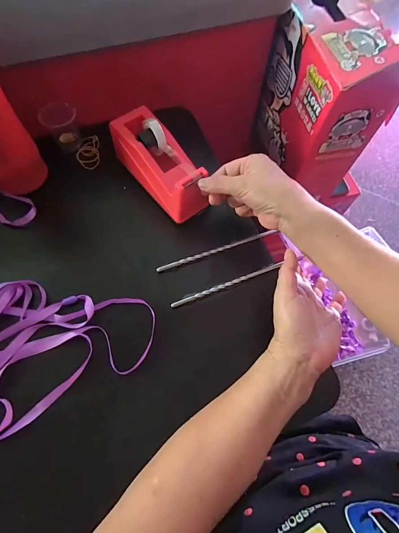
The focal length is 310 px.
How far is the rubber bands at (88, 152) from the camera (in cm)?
46.4
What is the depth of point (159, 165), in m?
0.368
